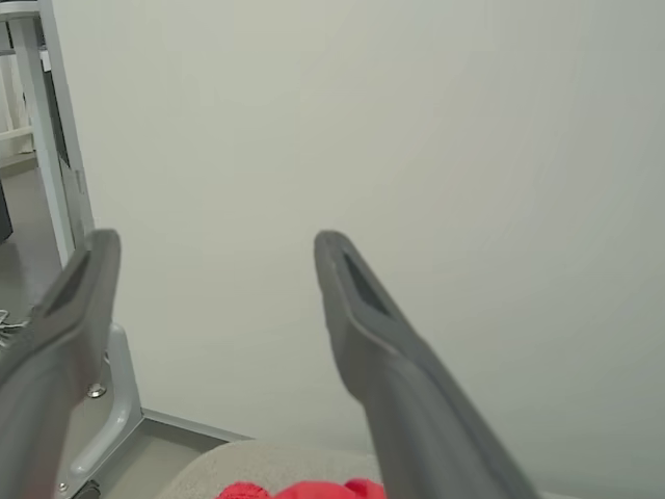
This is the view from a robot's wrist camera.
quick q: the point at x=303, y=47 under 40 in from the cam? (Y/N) Y
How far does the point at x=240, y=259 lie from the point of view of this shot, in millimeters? Close to 683 mm.
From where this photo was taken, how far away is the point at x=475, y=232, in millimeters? Close to 584 mm.
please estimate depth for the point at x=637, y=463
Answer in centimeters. Estimated at 63.7 cm.
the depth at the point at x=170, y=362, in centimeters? Looks like 80.0 cm.
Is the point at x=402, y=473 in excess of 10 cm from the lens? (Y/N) N
